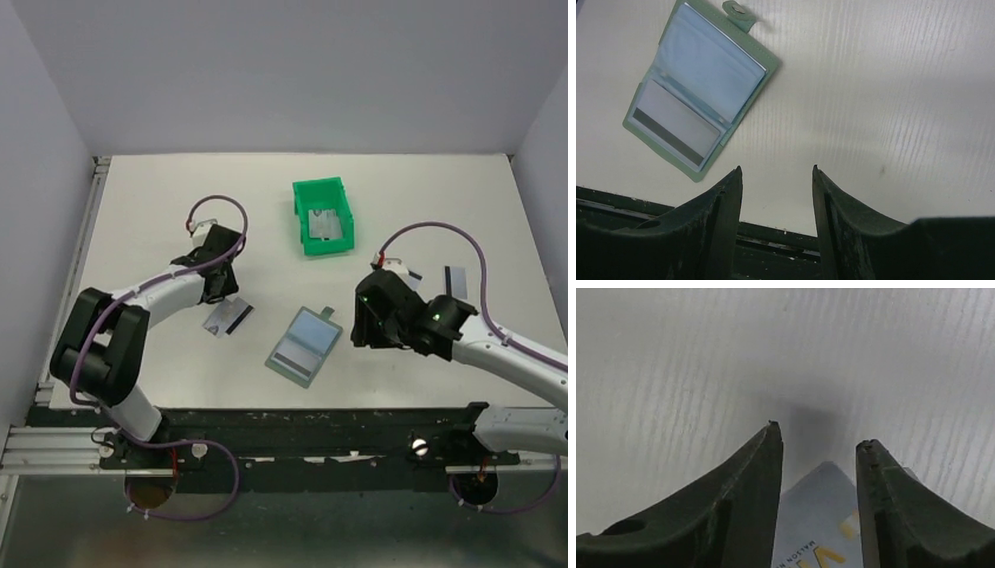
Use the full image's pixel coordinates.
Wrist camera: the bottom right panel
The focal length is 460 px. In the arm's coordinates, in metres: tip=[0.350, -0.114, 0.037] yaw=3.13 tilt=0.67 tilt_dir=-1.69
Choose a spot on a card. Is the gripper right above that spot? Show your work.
Card: pixel (809, 562)
Going straight down, the gripper lands at: (814, 432)
Gap right in the picture ≈ -0.003 m
Gap up in the picture ≈ -0.053 m
Picture right, in the arm's axes = (cos(yaw), sin(yaw)) = (cos(3.13), sin(3.13)) = (-1.000, 0.012)
Picture up, in the arm's axes = (-sin(yaw), cos(yaw)) = (-0.012, -1.000)
Move = gap right · picture right + gap up · picture up = -0.003 · (-1.000, 0.012) + (-0.053) · (-0.012, -1.000) = (0.004, 0.053) m
New position = tip + move = (0.350, -0.114) + (0.004, 0.053) = (0.354, -0.061) m
Length of the move = √(0.004² + 0.053²) = 0.053 m
Lined up (within 0.02 m)? 0.053 ≥ 0.02, so no
